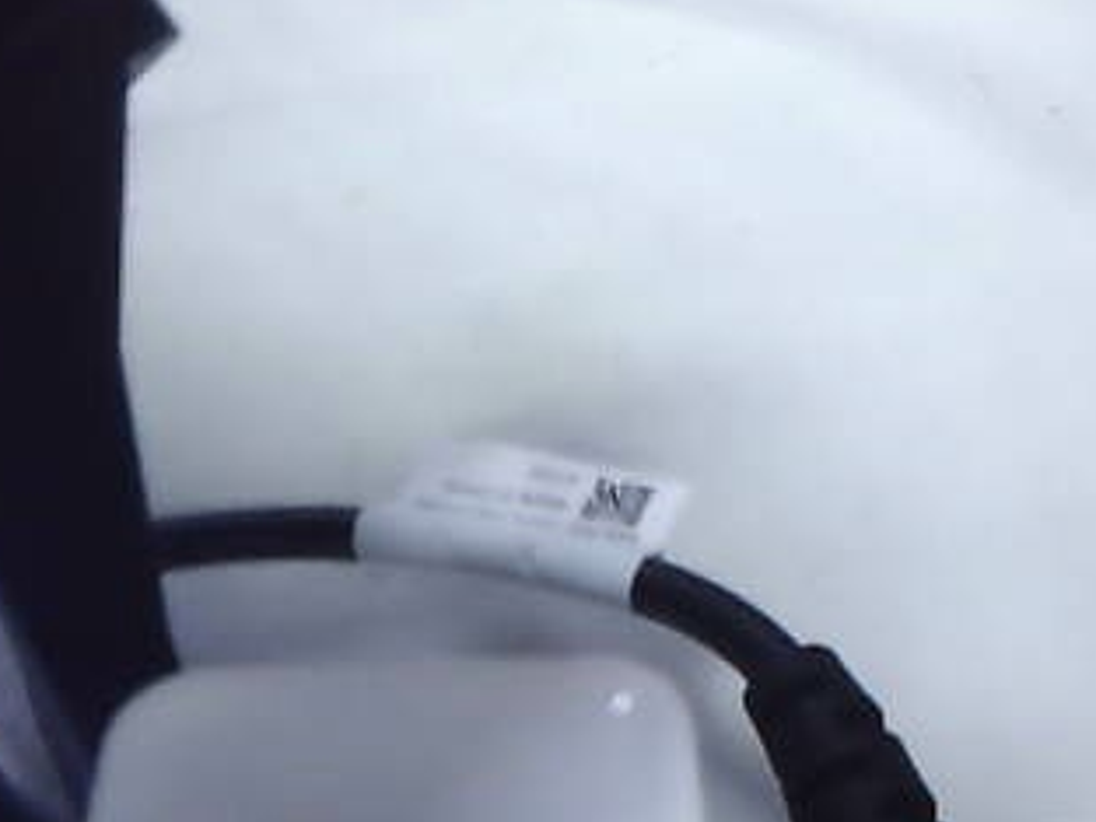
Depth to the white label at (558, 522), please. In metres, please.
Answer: About 0.182m.
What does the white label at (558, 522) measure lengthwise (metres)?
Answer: Roughly 0.032m at its longest.
